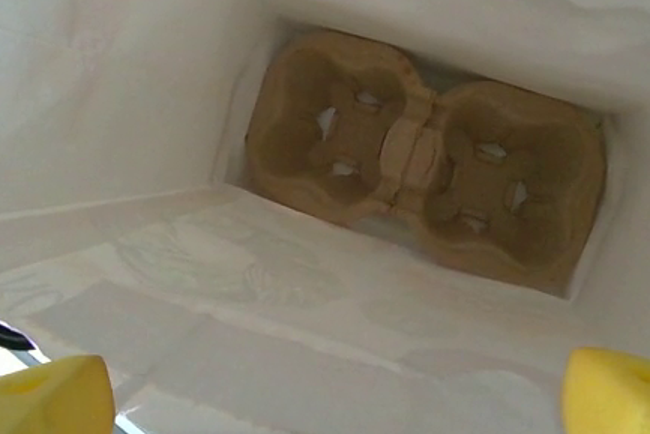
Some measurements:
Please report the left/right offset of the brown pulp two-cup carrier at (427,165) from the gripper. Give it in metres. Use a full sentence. The left-right offset of the brown pulp two-cup carrier at (427,165) with respect to the end effector is 0.05 m right.
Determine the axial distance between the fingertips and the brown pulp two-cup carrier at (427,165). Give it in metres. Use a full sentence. Measured along the approach axis, the fingertips are short of the brown pulp two-cup carrier at (427,165) by 0.22 m.
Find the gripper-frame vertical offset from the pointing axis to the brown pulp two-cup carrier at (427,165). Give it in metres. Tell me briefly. Shift 0.07 m down.
